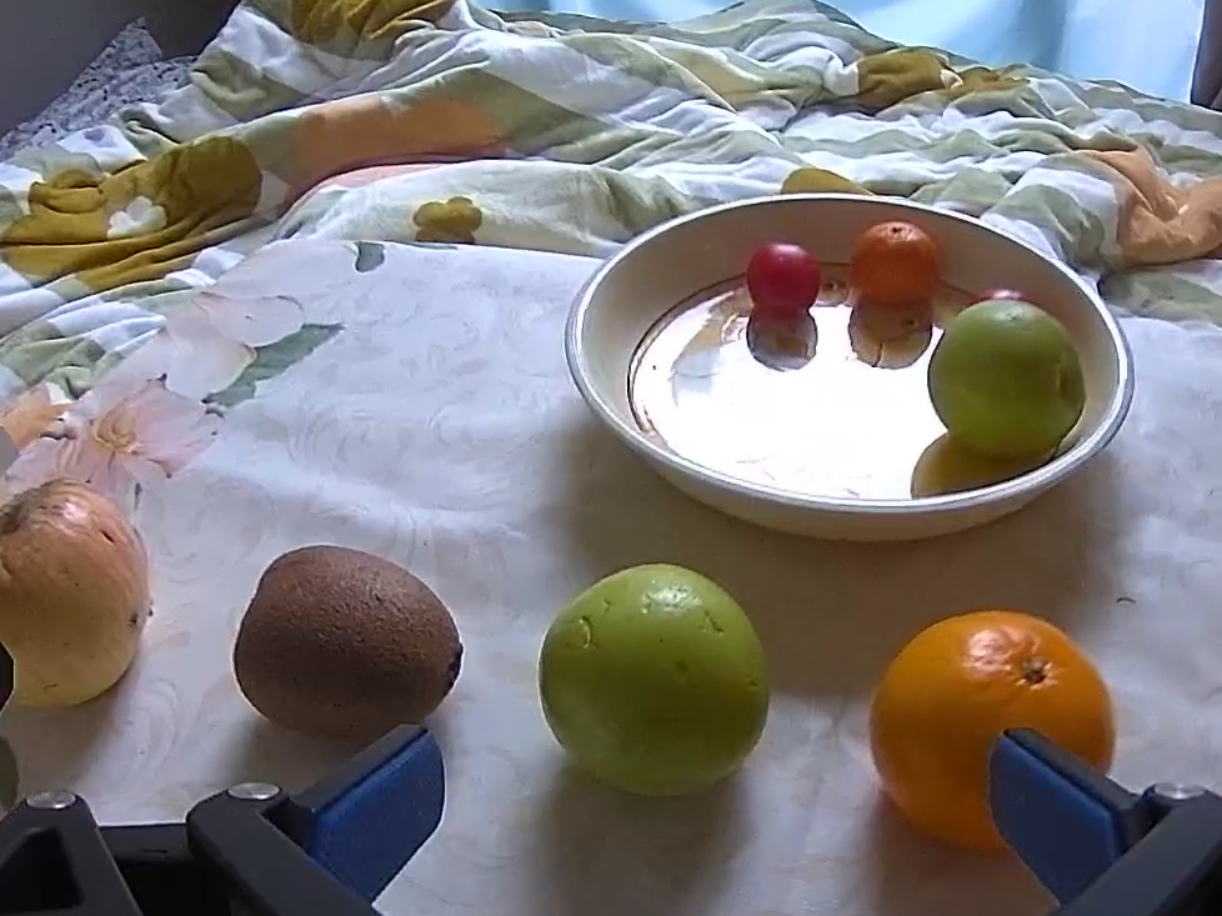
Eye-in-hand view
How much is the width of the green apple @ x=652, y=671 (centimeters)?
A gripper closing on the green apple @ x=652, y=671 needs an opening of about 5.2 centimeters.
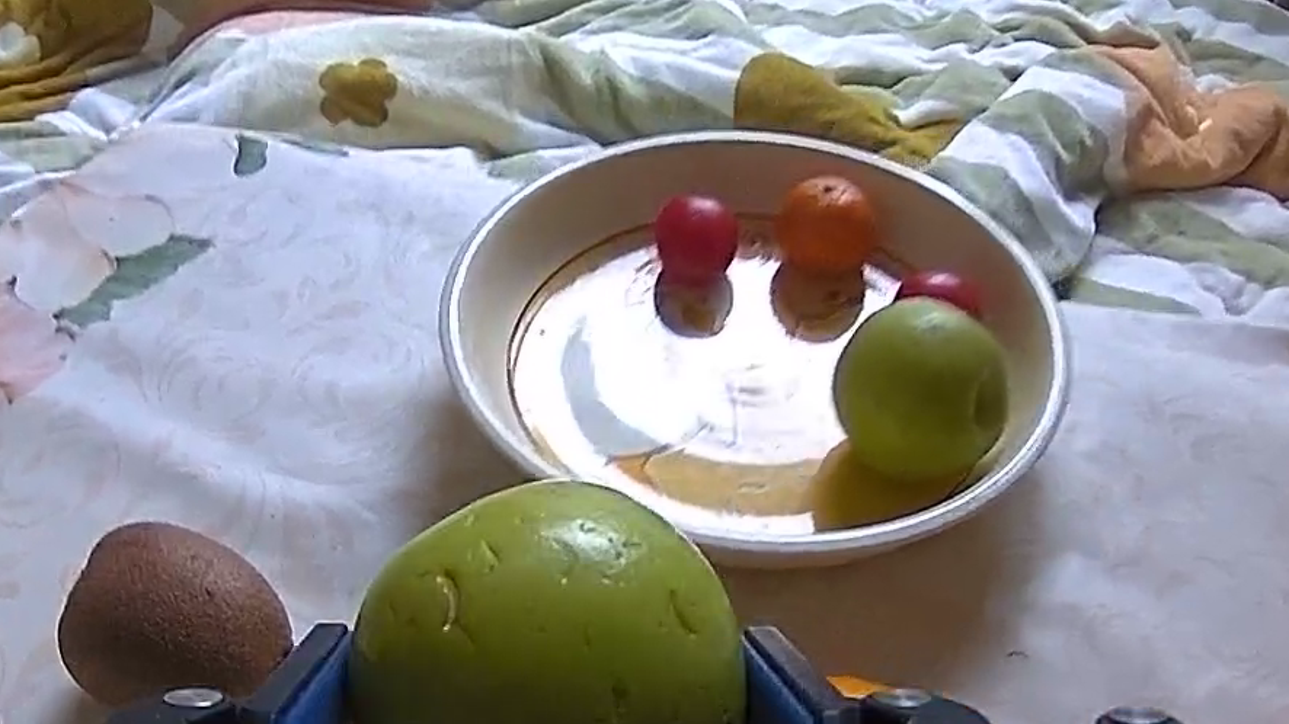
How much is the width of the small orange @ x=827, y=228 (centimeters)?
A gripper closing on the small orange @ x=827, y=228 needs an opening of about 3.5 centimeters.
